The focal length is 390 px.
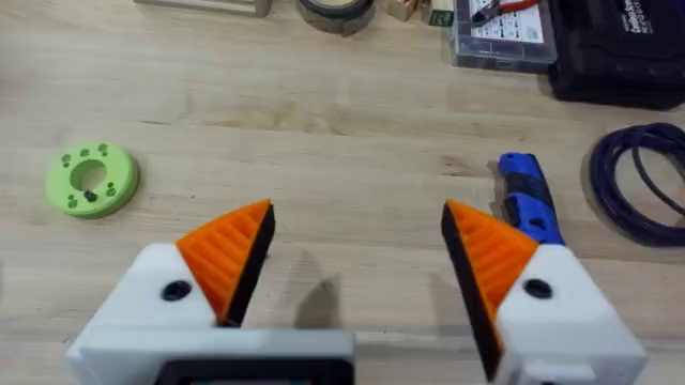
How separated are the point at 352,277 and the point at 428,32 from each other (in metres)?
0.360

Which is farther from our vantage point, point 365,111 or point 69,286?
point 365,111

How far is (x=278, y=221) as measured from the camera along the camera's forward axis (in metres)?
0.435

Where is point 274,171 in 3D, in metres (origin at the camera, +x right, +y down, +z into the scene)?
(-0.085, -0.018, 0.459)

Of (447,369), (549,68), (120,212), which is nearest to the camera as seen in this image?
(447,369)

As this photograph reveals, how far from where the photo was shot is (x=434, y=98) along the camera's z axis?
1.671 ft

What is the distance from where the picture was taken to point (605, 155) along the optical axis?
0.474 m

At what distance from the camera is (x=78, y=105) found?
47.9 centimetres

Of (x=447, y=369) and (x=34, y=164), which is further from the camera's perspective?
(x=34, y=164)

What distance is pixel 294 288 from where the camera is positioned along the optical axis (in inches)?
16.11

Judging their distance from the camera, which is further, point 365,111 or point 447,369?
point 365,111

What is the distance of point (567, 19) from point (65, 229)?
659 millimetres

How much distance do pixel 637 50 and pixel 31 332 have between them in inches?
29.07

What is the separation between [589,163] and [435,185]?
19.8 cm

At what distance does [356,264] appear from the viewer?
16.61 inches

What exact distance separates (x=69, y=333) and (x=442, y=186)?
418 mm

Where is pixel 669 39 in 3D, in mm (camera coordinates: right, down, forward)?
(403, -185, 489)

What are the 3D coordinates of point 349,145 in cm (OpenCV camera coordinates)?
(0.3, -5.0, 47.7)

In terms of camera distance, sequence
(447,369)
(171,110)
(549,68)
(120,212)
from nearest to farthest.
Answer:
(447,369) → (120,212) → (171,110) → (549,68)

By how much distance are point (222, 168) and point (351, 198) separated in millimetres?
155

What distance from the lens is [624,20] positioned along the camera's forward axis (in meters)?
0.497

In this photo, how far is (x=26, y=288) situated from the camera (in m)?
0.395

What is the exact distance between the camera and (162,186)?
0.445 meters
